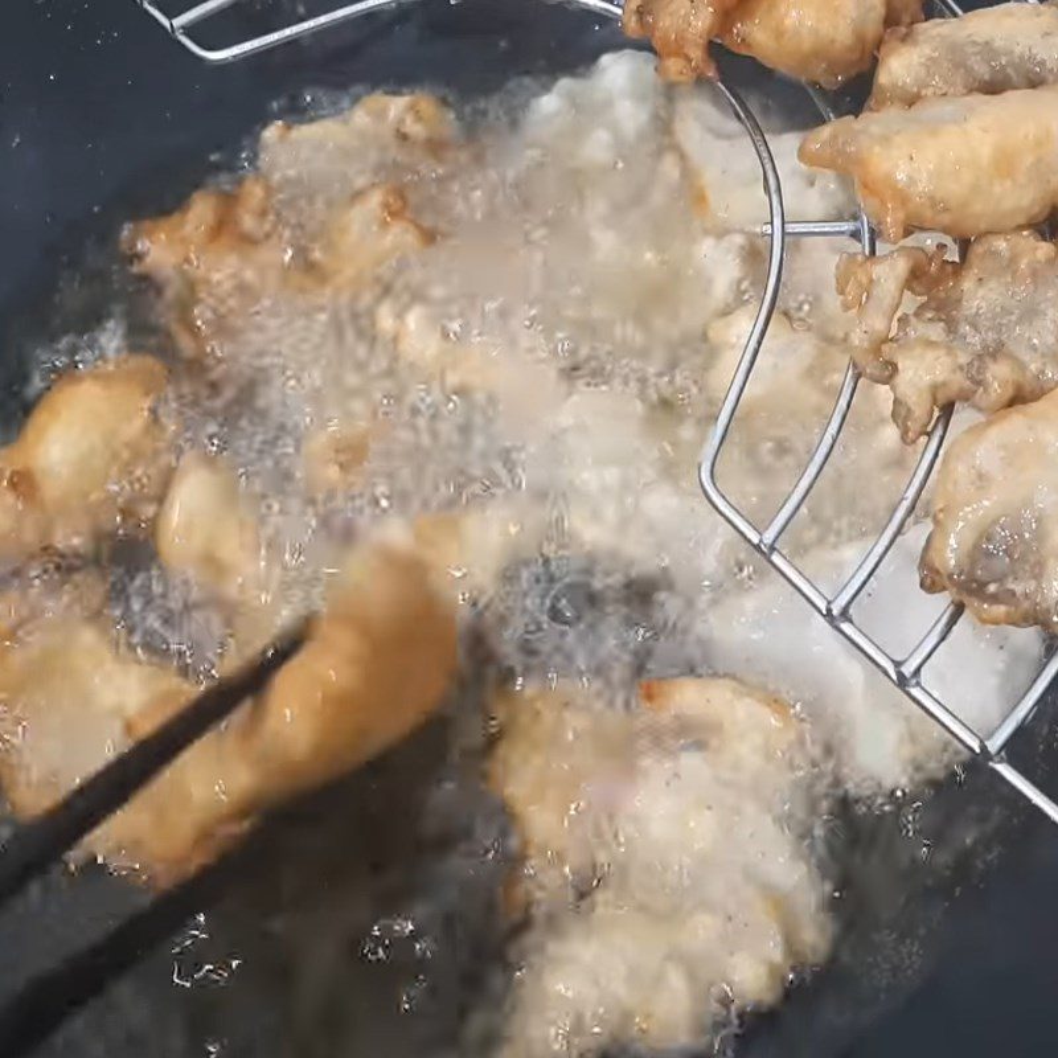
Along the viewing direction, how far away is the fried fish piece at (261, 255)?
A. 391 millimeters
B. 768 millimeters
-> A
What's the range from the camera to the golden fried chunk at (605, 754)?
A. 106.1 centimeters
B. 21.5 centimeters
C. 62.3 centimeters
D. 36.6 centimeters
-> D
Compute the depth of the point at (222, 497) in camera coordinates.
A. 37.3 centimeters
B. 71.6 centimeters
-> A
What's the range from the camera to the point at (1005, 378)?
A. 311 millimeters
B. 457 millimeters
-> A
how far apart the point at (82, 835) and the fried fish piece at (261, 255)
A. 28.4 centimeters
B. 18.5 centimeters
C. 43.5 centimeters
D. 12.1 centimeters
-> D
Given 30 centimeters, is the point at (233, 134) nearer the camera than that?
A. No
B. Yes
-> A
